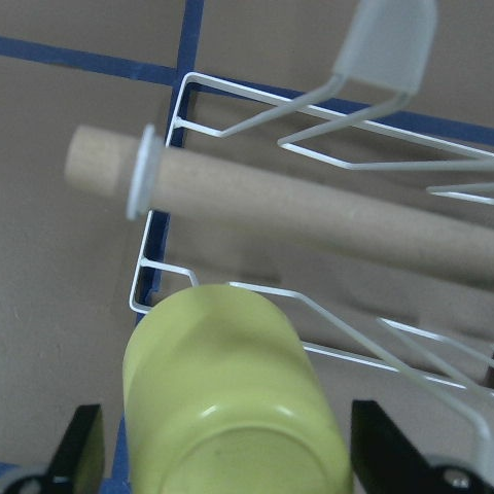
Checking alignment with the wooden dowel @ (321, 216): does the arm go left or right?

right

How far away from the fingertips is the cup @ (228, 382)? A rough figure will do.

approx. 2in

